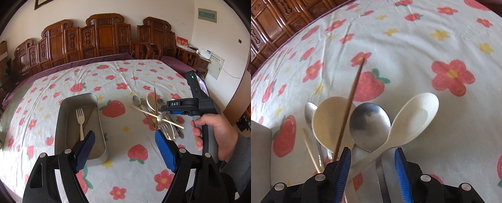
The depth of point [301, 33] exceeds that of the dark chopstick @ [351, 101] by thirty-two centimetres.
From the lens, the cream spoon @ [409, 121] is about thirteen centimetres away.
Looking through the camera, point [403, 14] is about twenty-five centimetres away.
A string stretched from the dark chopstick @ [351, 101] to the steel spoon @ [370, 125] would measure four centimetres.
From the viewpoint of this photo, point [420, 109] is thirteen centimetres away.
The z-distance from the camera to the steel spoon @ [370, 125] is thirteen centimetres.
